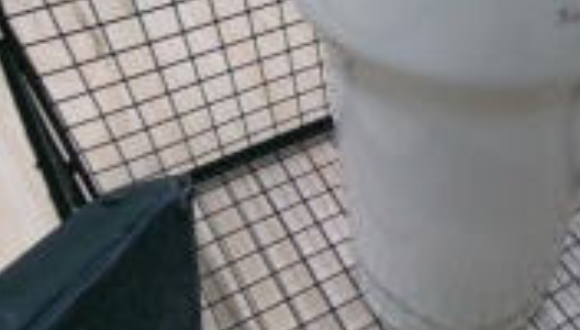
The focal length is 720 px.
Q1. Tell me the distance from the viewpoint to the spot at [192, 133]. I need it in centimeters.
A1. Somewhere near 35.4 cm.

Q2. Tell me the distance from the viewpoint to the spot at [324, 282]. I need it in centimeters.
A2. Somewhere near 28.9 cm.

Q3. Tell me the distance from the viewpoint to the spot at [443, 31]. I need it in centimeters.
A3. Somewhere near 13.2 cm.

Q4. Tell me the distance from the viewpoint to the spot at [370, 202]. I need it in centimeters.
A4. Somewhere near 20.7 cm.

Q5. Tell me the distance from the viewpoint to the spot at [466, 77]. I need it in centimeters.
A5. Somewhere near 13.9 cm.

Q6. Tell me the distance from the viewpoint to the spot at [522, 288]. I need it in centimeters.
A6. Somewhere near 22.6 cm.

